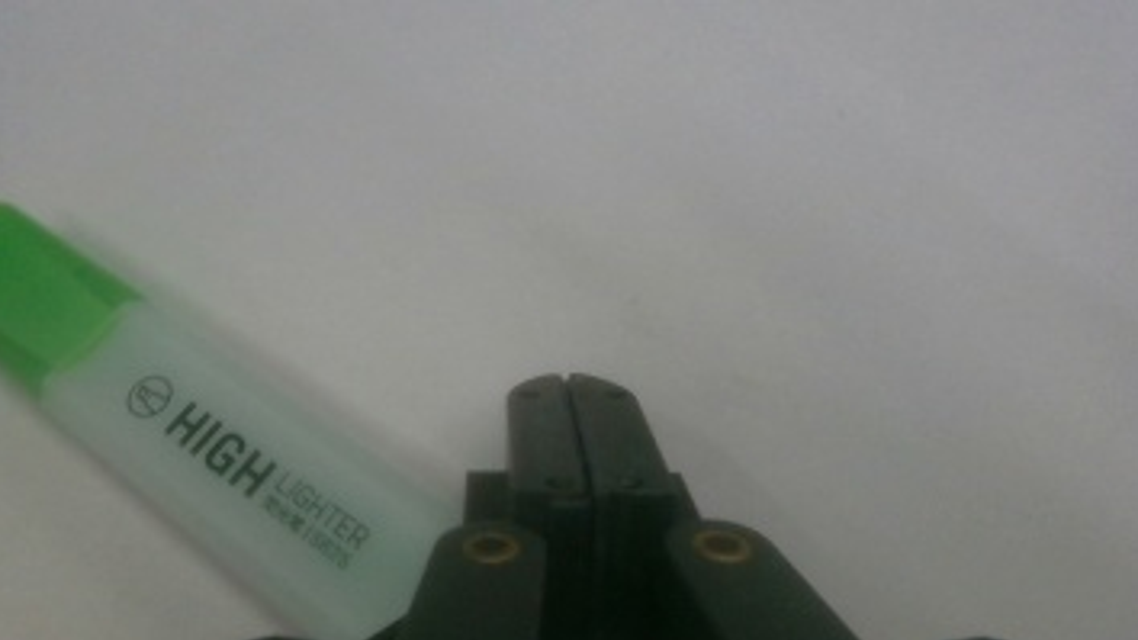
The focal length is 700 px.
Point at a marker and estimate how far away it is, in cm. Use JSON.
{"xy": [294, 506], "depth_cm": 11.5}
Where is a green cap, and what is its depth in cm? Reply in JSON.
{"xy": [1, 278], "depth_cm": 12.3}
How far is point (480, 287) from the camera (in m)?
0.134
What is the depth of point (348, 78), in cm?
15.9
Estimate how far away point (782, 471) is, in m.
0.116
